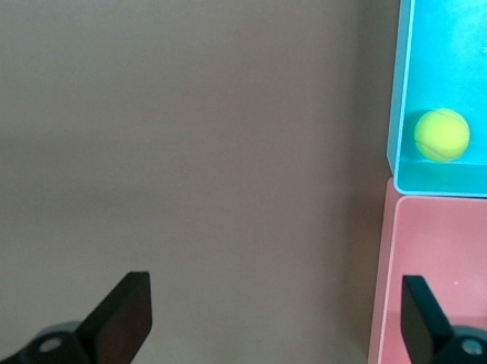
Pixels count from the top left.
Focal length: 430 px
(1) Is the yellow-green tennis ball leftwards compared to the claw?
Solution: no
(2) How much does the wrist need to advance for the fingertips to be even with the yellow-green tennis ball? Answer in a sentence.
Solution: The gripper's remaining advance to be level with the yellow-green tennis ball is 34.0 centimeters.
